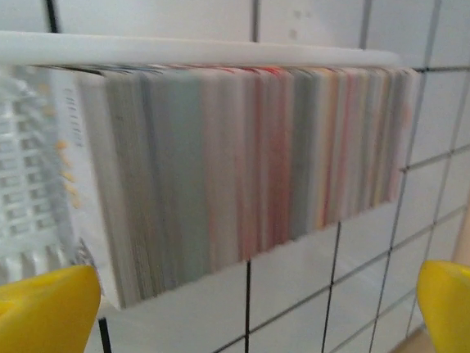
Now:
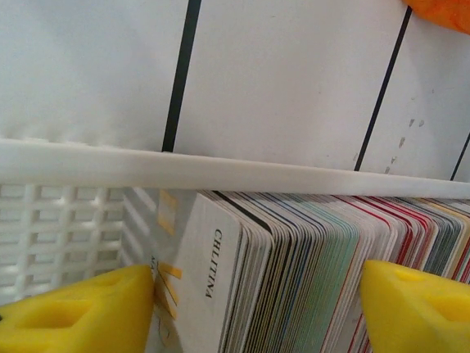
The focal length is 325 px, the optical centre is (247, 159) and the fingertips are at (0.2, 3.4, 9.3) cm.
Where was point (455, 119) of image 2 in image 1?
[345, 7]
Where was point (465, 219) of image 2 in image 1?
[326, 71]
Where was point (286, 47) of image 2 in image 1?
out of view
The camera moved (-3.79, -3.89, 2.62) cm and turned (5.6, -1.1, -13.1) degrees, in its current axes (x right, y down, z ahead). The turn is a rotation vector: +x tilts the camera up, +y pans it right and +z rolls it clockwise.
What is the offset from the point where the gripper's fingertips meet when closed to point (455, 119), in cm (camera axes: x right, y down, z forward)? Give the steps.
Match in image 1: (345, 7)
Lens distortion: small
With the camera's turn undone = (345, 7) rotated by (-5.6, 1.1, 13.1) degrees = (376, 69)
Parallax in x = 376 - 455 = -79 px
Pixels from centre = 376 - 247 = 129 px
Depth = (focal length * move right - pixels from centre * move ahead) / parallax = (325 * (-3.79) - 129 * 2.62) / (-79) = (-1231.75 - 337.98) / (-79) = -1569.73 / (-79) = 19.9 cm
Right of the camera ≈ 12.9 cm
Down from the camera ≈ -2.5 cm
Offset = (right, down, depth) - fingertips = (12.9, -2.5, 19.9) - (0.2, 3.4, 9.3) = (12.7, -5.9, 10.6) cm
Between the fingers? no
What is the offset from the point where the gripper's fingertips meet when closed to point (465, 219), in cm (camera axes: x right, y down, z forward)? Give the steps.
Match in image 1: (326, 71)
Lens distortion: small
With the camera's turn undone = (326, 71) rotated by (-5.6, 1.1, 13.1) degrees = (345, 124)
Parallax in x = 345 - 465 = -120 px
Pixels from centre = 345 - 247 = 98 px
Depth = (focal length * move right - pixels from centre * move ahead) / parallax = (325 * (-3.79) - 98 * 2.62) / (-120) = (-1231.75 - 256.76) / (-120) = -1488.51 / (-120) = 12.4 cm
Right of the camera = (x - centre x) * depth / focal length = (465 - 247) * 12.4 / 325 = 8.3 cm
Down from the camera = (y - centre y) * depth / focal length = (219 - 159) * 12.4 / 325 = 2.3 cm
Offset = (right, down, depth) - fingertips = (8.3, 2.3, 12.4) - (0.2, 3.4, 9.3) = (8.1, -1.1, 3.1) cm
Between the fingers? no
